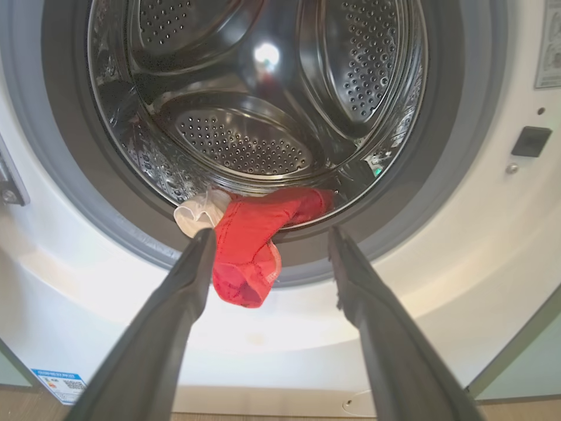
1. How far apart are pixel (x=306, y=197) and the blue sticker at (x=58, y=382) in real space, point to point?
My estimate is 44.0 centimeters.
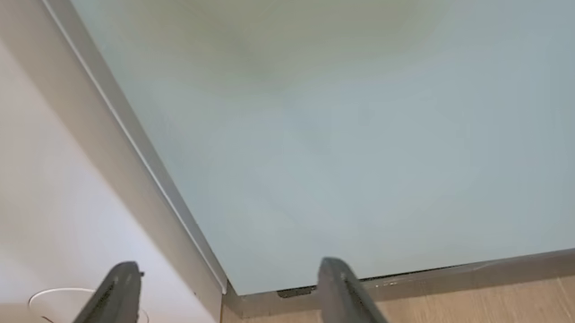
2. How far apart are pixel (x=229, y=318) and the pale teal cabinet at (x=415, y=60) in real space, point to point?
My estimate is 33.4 centimeters.
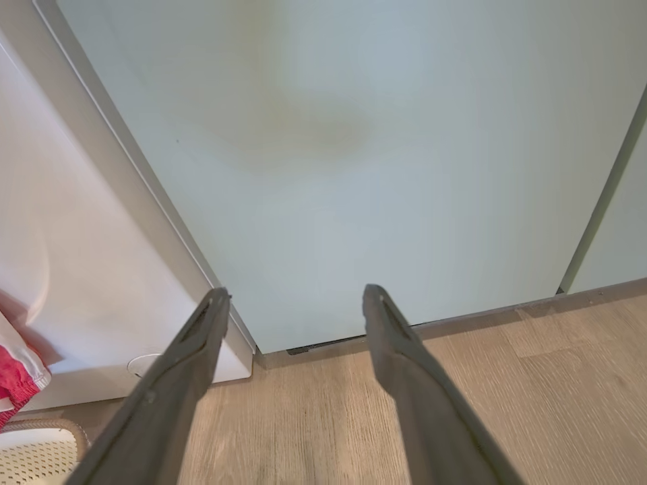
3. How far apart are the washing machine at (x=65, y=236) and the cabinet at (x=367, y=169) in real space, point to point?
My estimate is 28.2 centimeters.
